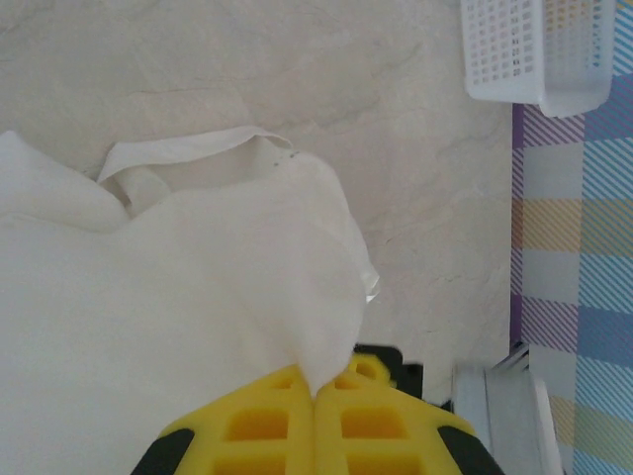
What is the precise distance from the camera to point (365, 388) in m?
0.08

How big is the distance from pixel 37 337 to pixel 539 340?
740mm

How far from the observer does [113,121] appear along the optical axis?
241mm

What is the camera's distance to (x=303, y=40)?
0.33 m

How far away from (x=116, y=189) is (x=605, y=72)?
2.127 feet

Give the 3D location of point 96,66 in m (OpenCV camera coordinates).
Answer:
(-0.130, -0.104, 0.232)

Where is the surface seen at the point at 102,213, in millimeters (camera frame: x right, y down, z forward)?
(-121, -15, 224)

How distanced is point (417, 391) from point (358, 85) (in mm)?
294

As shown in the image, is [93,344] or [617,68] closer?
[93,344]

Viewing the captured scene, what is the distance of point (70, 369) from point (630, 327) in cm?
71.8

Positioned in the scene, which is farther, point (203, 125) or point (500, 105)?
point (500, 105)

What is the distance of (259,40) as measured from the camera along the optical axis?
0.30m

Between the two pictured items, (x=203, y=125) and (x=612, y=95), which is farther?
(x=612, y=95)

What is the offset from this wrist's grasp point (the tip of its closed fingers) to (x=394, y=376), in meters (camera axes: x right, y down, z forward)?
(0.038, 0.029, 0.087)

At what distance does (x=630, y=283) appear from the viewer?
57.1 centimetres

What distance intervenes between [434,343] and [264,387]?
0.46 m

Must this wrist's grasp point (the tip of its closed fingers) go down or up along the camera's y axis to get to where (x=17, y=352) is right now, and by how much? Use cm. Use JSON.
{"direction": "down", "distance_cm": 2.5}

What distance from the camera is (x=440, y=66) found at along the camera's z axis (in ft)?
1.50

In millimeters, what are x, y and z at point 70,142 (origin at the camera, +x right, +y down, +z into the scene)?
(-142, -57, 227)

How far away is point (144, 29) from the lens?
24.8 cm

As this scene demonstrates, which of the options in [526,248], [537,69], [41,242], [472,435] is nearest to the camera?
[472,435]

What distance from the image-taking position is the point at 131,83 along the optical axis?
0.805 ft

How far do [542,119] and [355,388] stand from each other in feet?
2.28

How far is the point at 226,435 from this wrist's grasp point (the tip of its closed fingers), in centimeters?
3.2

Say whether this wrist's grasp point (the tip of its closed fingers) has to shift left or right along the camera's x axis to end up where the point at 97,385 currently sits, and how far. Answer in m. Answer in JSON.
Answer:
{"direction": "left", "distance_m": 0.124}

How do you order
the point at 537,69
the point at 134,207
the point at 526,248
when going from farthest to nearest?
the point at 526,248
the point at 537,69
the point at 134,207

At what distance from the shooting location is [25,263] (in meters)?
0.20
